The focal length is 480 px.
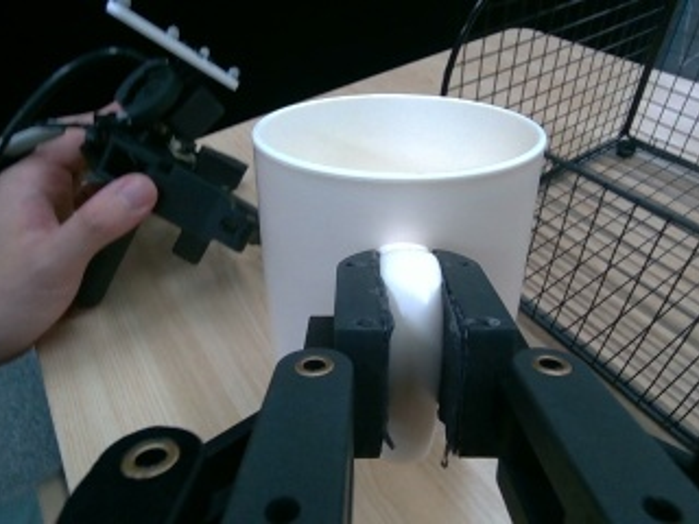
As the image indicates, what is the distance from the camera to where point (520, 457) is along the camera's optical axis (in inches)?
2.66

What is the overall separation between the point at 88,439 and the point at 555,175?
0.351 meters

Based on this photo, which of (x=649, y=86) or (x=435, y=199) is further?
(x=649, y=86)

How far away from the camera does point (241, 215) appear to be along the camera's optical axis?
258 mm

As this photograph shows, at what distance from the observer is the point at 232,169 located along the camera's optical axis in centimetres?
36.6

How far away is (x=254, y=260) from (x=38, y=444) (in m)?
0.991

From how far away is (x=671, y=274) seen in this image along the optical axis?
27.6 cm

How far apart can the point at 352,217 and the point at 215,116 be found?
208mm

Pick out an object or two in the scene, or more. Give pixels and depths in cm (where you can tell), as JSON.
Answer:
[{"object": "black wire basket", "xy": [669, 197]}, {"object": "white mug", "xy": [398, 186], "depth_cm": 9.0}]

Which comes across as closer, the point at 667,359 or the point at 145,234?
the point at 667,359

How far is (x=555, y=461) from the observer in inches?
2.09

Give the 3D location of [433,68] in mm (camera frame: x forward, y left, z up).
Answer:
(527, -95, 217)

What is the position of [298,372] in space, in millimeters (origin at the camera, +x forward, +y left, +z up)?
(65, 7, -15)

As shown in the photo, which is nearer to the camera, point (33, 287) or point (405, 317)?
point (405, 317)

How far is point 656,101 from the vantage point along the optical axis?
0.430 m

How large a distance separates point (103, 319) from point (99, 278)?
0.085 feet

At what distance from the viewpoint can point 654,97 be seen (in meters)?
0.435

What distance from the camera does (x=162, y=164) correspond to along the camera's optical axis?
9.84 inches
